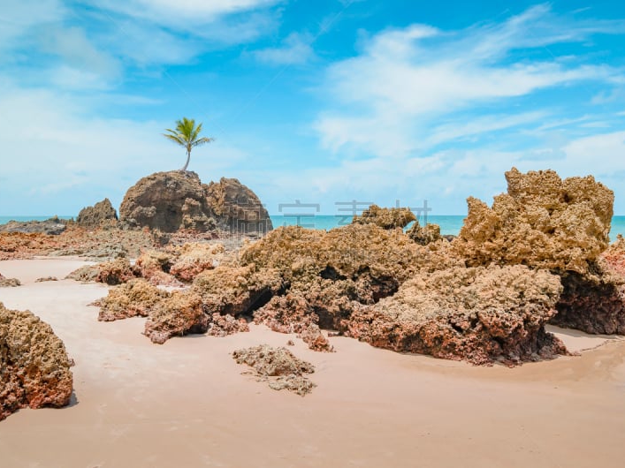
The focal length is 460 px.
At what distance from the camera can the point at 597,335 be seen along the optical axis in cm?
788

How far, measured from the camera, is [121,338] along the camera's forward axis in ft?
20.8

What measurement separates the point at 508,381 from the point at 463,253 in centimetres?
352

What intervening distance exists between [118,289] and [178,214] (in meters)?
16.2

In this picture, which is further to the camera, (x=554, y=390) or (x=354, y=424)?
(x=554, y=390)

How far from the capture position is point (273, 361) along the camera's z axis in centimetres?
542

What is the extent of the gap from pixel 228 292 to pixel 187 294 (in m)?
0.86

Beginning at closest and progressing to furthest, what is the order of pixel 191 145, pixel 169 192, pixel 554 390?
pixel 554 390
pixel 169 192
pixel 191 145

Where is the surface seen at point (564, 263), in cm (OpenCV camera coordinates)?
(427, 50, 771)

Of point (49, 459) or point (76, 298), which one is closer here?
point (49, 459)

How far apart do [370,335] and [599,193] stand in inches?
220

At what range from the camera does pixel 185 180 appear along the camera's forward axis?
24177mm

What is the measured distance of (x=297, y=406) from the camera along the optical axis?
4.52 metres

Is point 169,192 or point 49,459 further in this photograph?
point 169,192

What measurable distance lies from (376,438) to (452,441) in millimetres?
657

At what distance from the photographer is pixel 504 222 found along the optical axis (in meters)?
8.40

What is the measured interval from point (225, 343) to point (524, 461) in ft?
13.5

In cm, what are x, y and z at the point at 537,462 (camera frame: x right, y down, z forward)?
(179, 182, 363)

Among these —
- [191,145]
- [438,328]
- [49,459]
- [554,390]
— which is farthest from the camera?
[191,145]

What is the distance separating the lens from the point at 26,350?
168 inches

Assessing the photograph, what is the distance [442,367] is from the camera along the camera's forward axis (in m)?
5.93

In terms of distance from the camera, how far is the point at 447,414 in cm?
448

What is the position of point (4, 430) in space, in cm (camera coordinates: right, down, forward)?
(-241, 154, 370)
